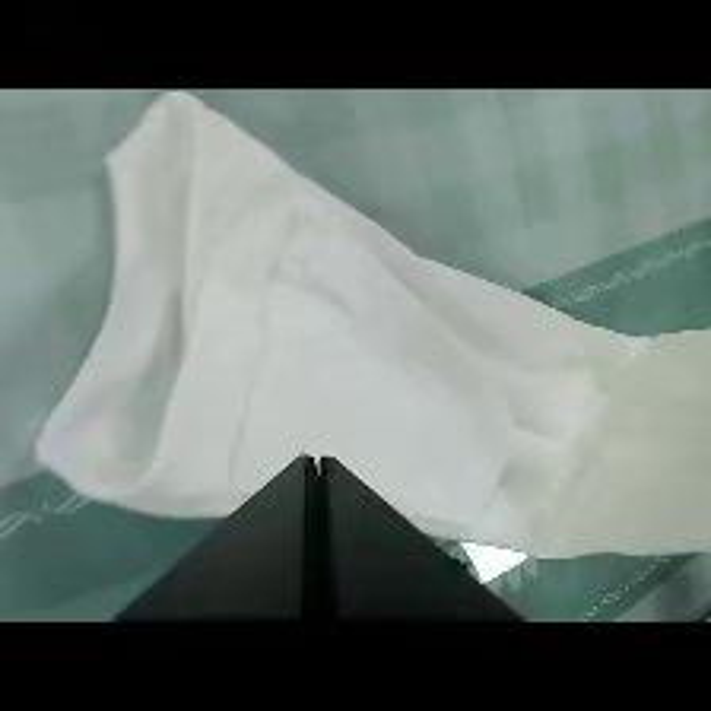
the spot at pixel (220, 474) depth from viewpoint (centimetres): 38.2
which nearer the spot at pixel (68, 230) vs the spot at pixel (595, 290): spot at pixel (68, 230)
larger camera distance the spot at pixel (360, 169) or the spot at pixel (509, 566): spot at pixel (509, 566)
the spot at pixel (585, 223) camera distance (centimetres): 53.6
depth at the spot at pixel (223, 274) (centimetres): 38.0
